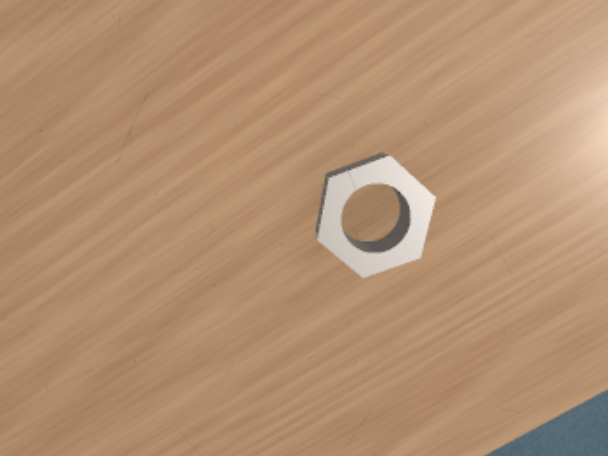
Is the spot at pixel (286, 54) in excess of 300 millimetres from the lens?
No

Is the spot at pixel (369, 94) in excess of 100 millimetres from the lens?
Yes

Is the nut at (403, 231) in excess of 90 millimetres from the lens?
Yes

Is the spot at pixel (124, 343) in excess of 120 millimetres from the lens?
Yes

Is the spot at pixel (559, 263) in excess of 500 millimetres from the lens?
No

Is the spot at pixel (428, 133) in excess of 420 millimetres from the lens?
No

